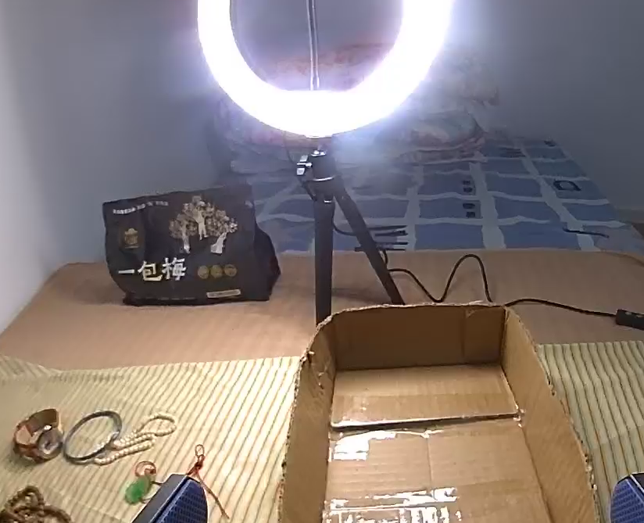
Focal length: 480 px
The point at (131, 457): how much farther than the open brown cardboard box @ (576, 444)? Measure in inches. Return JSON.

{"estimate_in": 5.2}

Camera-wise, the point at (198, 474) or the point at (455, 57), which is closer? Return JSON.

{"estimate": "point at (198, 474)"}

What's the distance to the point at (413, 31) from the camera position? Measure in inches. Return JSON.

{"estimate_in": 14.4}

